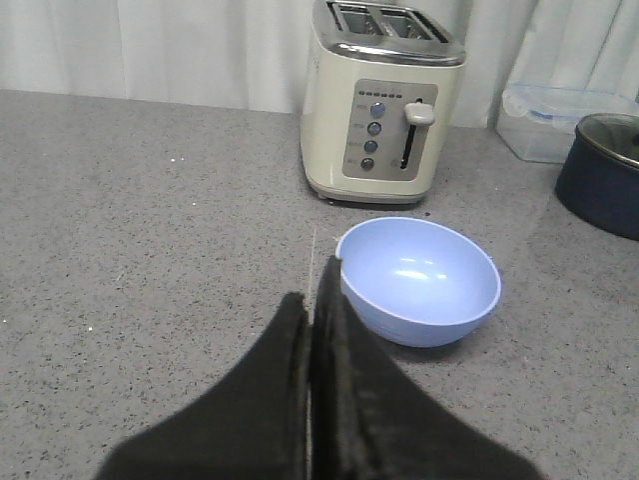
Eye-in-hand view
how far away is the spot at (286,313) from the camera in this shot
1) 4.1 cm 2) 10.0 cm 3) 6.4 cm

2

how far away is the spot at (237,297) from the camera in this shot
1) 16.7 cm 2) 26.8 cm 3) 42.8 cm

3

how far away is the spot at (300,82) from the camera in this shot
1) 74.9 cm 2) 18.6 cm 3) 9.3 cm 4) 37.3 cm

1

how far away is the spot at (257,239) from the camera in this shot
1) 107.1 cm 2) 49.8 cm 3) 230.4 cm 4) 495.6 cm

2

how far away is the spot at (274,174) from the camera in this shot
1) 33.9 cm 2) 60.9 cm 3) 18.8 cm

2

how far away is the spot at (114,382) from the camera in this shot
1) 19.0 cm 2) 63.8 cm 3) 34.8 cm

3

